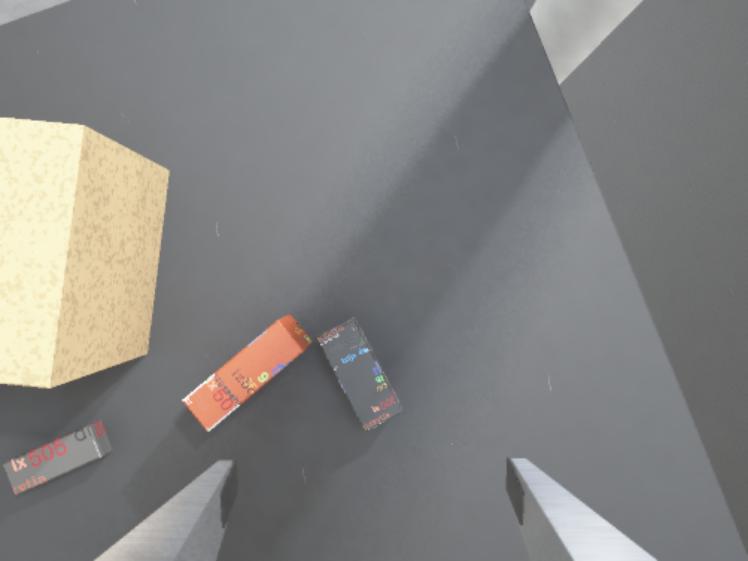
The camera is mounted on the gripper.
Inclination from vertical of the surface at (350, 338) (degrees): 89
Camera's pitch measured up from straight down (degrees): 1
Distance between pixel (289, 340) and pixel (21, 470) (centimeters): 17.9
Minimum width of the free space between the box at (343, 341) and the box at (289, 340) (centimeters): 0.6
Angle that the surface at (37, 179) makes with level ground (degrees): 0
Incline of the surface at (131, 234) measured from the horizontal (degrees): 90
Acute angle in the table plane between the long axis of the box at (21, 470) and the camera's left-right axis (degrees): 24
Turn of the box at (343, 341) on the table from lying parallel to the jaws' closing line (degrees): 63
